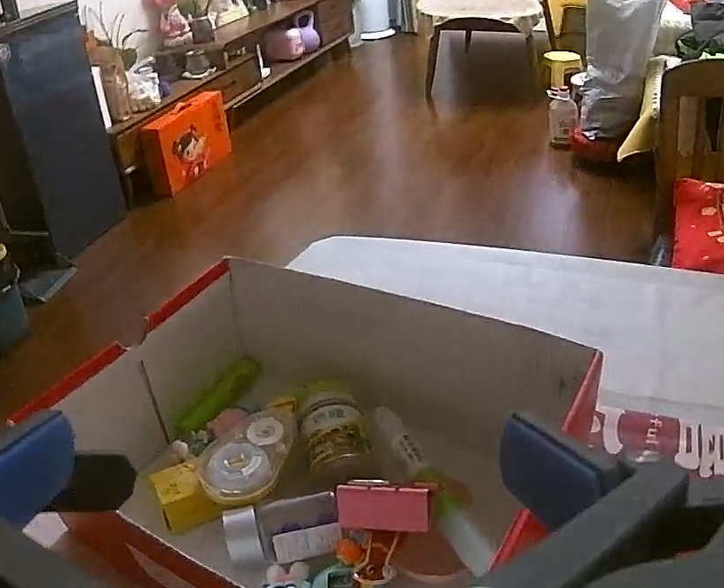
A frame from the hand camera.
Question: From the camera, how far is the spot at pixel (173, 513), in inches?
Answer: Depth: 15 inches.

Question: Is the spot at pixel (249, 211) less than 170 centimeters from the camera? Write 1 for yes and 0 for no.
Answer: 0

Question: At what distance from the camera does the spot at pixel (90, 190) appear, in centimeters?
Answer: I'd say 231 centimeters.

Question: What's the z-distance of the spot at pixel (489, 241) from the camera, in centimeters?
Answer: 216 centimeters, roughly.

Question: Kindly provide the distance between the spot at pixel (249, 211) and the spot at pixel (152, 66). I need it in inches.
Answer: About 38 inches, straight-line.

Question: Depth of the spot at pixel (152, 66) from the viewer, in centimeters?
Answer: The camera is 282 centimeters from the spot at pixel (152, 66).

